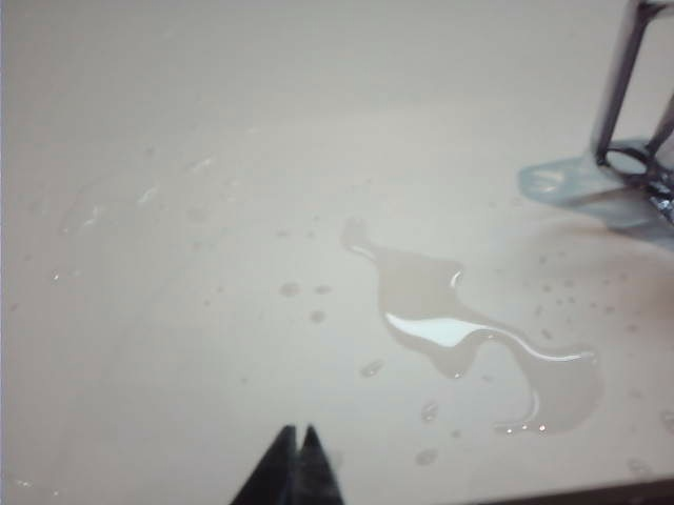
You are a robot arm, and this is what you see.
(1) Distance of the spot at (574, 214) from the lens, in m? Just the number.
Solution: 0.226
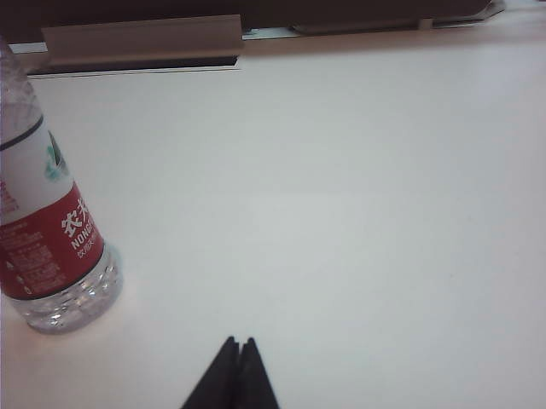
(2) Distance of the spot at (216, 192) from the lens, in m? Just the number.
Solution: 0.354
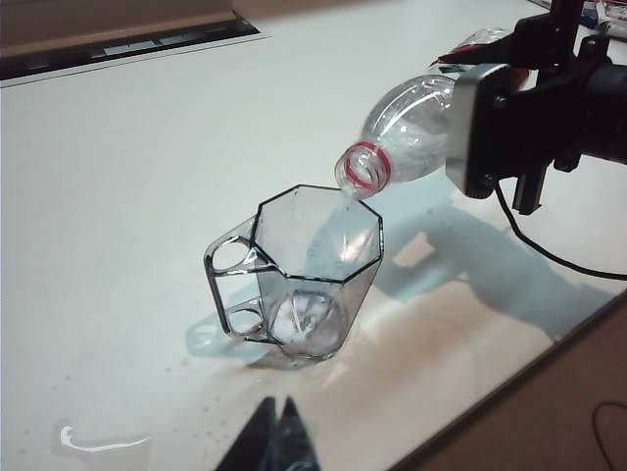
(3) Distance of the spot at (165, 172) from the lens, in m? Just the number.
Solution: 0.438
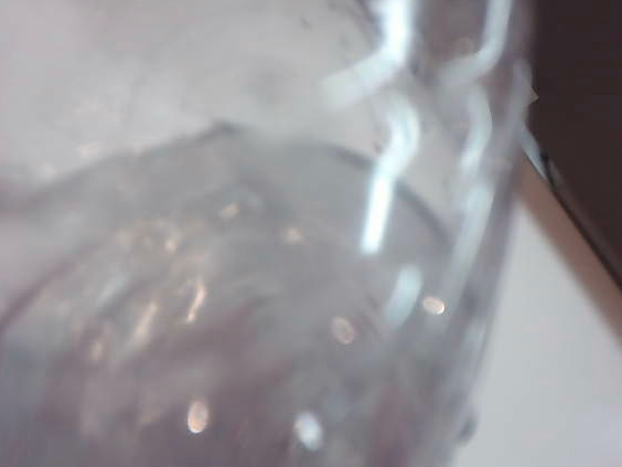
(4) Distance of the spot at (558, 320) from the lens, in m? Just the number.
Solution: 0.427
